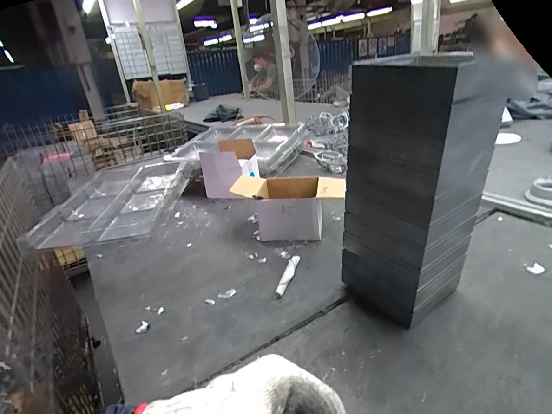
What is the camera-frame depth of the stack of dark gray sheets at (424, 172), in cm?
46.9
